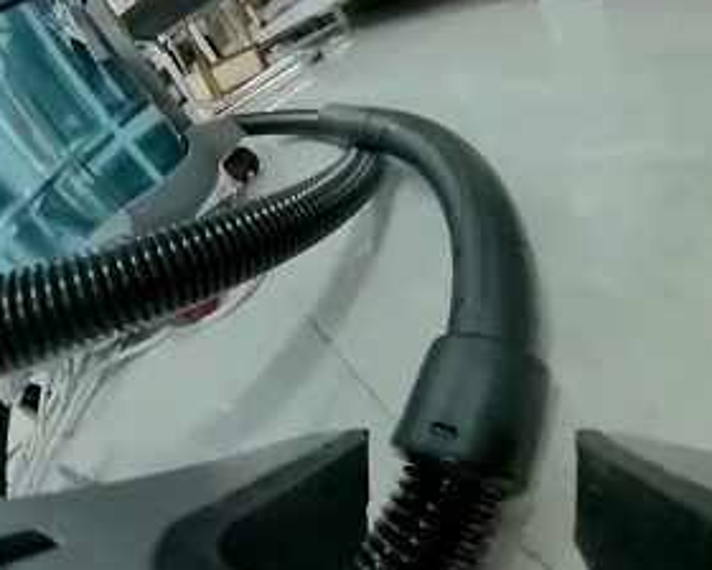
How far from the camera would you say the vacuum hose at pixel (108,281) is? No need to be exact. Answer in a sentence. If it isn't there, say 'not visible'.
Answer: I'd say 158 millimetres.
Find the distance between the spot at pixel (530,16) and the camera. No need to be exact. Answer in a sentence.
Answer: I'd say 451 millimetres.
